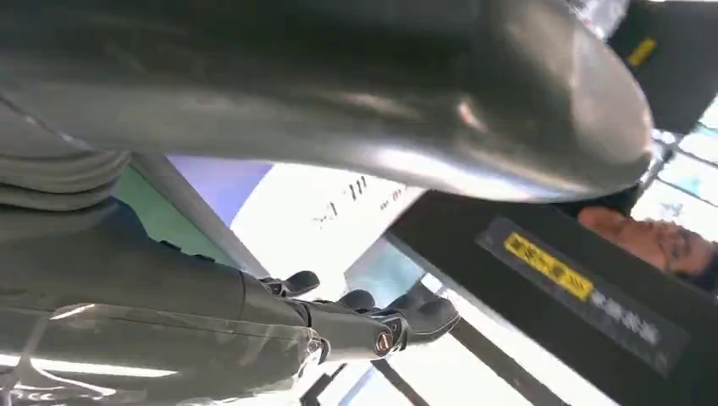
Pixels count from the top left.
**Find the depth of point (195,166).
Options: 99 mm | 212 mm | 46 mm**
212 mm

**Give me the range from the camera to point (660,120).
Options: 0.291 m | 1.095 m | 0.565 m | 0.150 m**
0.565 m

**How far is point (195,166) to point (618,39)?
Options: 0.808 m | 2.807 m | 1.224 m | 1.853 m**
0.808 m

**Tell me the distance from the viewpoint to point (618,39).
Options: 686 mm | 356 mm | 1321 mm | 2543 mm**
686 mm

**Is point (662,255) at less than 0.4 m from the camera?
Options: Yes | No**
No

